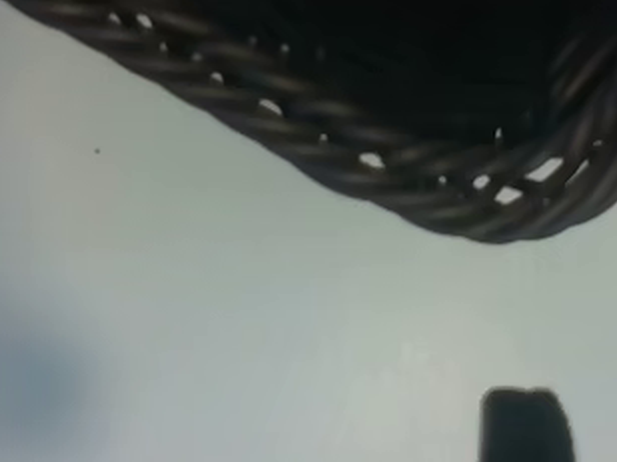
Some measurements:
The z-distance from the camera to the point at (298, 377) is 12.1 inches.
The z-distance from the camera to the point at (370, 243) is 11.6 inches.
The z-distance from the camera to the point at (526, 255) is 11.2 inches.
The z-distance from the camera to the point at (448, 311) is 11.5 inches.
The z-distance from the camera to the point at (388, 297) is 11.6 inches.
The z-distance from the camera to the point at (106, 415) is 12.7 inches.
